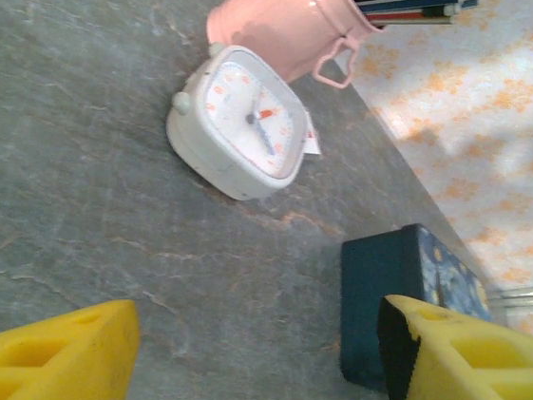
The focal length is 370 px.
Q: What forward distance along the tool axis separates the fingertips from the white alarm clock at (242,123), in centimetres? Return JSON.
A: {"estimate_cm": 16.8}
